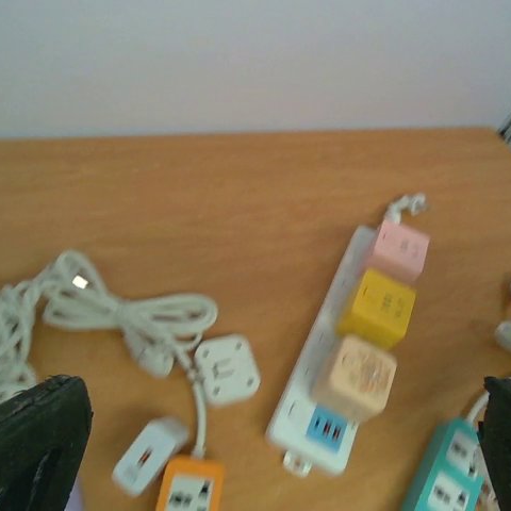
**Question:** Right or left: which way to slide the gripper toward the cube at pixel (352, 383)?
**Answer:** Right.

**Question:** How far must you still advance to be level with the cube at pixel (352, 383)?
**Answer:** Around 8.2 in.

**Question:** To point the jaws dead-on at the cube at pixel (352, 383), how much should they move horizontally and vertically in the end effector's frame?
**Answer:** Right 2.4 in and down 7.5 in.

